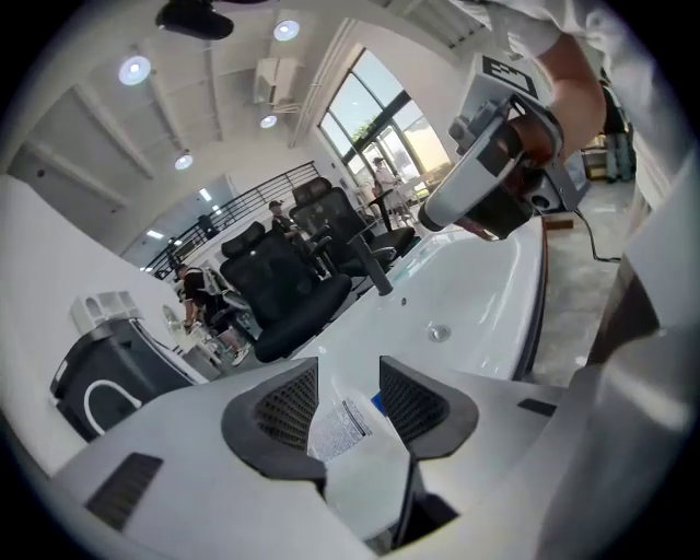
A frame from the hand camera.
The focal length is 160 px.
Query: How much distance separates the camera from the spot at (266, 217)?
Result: 561.3 cm
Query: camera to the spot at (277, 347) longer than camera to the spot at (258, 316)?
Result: no
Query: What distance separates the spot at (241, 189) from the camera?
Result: 508.5 cm
